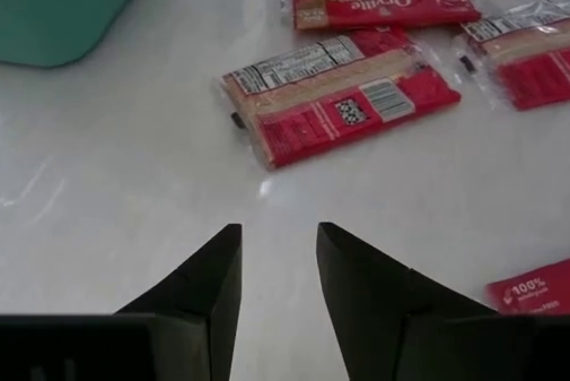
1. Say whether the teal basket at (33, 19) is less than 20 cm from the pincer tips.
a: No
b: Yes
a
2. The gripper needs to line up with the red popcorn bag at (333, 92); what side-to-side move does that take?
a: 6 cm to the right
b: 6 cm to the left
a
3. Tell me how much farther the gripper must advance to line up with the red popcorn bag at (333, 92).
a: 19 cm
b: 11 cm
c: 6 cm
d: 34 cm
a
